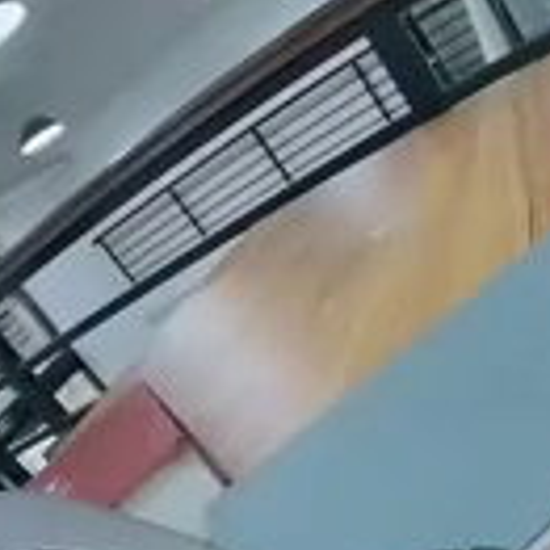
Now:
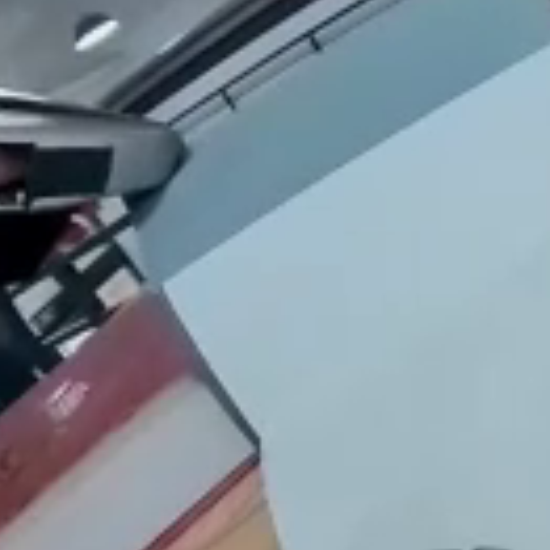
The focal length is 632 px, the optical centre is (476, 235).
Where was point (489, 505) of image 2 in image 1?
[388, 529]
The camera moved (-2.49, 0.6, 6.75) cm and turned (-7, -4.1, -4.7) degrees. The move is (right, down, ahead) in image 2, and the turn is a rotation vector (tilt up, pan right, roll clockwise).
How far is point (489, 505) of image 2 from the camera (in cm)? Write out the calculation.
Match in image 1: (388, 529)
Lens distortion: too large to triangulate
Depth ≈ 14.8 cm
